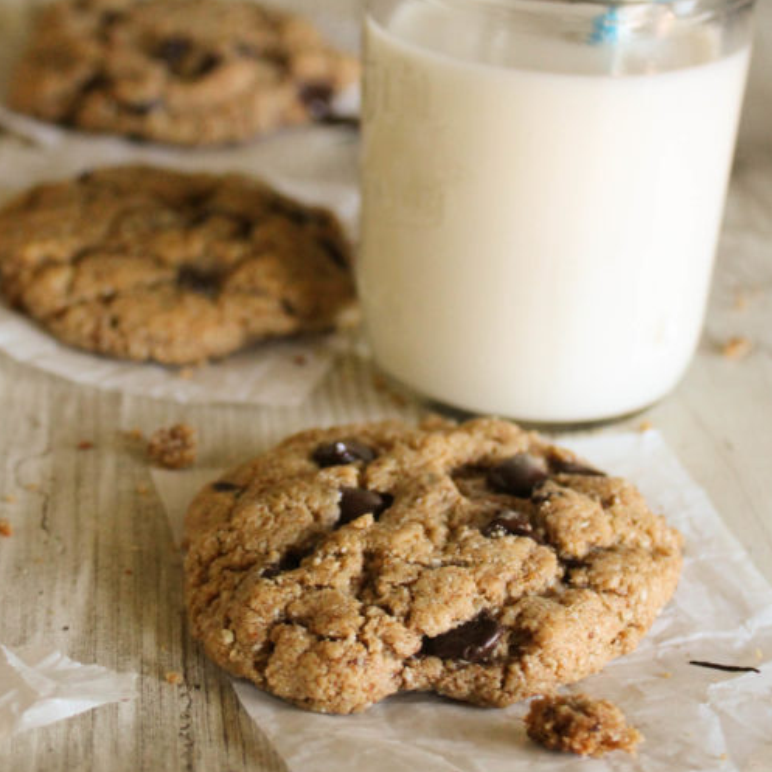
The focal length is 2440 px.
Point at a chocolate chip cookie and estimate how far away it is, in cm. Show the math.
Location: (420, 566)
Opposite edges: (185, 570), (678, 561)
Size in the image = sqrt((678 - 185)**2 + (570 - 561)**2) = 493 px
Actual size ~ 7.3 cm
Depth = focal length * actual size / size in the image = 2440 * 7.3 / 493 = 36.1 cm
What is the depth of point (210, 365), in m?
0.443
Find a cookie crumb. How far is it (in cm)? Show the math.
Location: (580, 726)
Opposite edges: (525, 715), (642, 740)
Size in the image = sqrt((642 - 525)**2 + (740 - 715)**2) = 120 px
Actual size ~ 1.7 cm
Depth = focal length * actual size / size in the image = 2440 * 1.7 / 120 = 34.6 cm
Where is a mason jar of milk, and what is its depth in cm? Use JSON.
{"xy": [550, 93], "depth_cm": 39.2}
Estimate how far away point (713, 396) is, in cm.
44.1
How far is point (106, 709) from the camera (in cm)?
35.4
